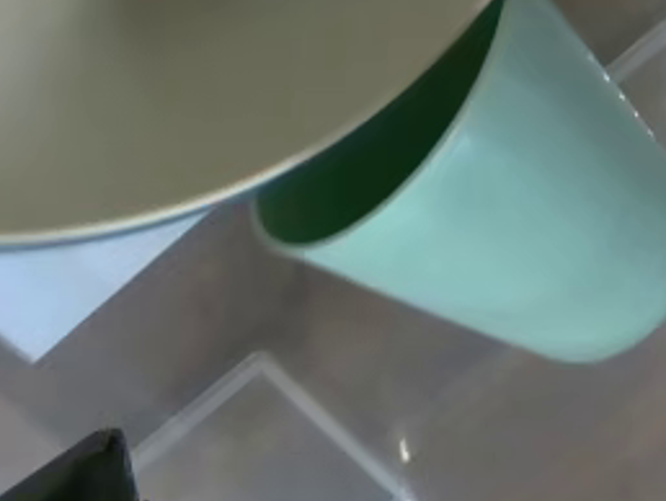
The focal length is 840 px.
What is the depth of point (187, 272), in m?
0.23
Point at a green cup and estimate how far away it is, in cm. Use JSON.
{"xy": [504, 200], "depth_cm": 15.3}
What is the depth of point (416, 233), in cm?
15.0
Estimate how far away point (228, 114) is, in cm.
14.9
